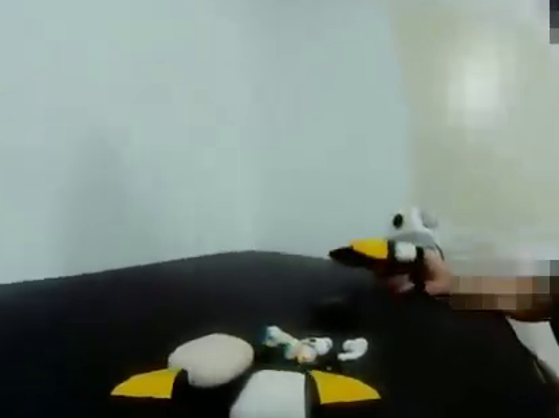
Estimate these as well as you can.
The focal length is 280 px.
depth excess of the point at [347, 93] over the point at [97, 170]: 34.0 cm.
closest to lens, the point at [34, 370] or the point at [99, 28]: The point at [34, 370].
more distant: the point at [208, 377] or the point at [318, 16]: The point at [318, 16].
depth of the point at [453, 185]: 68.4 cm.
